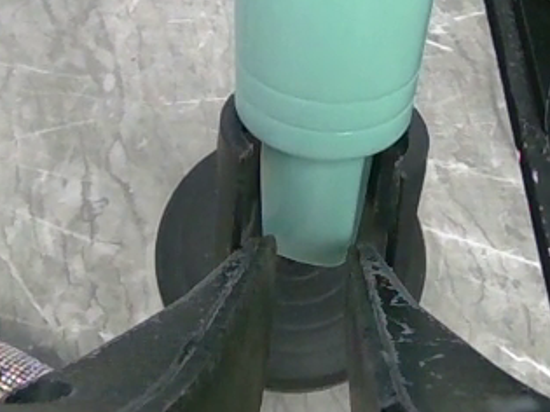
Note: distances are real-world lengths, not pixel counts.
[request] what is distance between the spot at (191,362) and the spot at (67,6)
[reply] 13 inches.
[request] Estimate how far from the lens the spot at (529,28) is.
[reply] 15 inches.
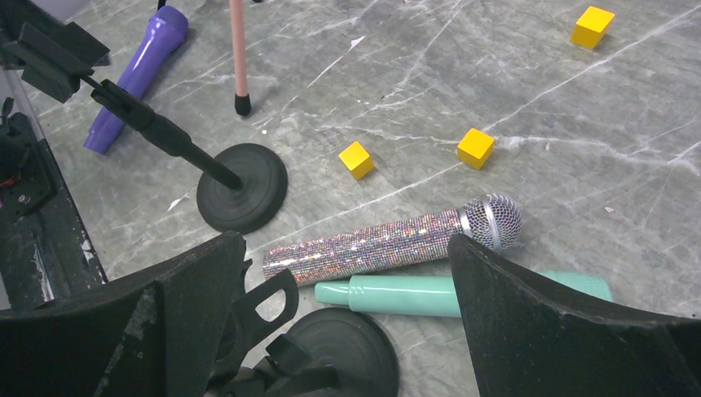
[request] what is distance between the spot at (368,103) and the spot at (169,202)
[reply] 11 inches.
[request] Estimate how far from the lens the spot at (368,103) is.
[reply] 16 inches.
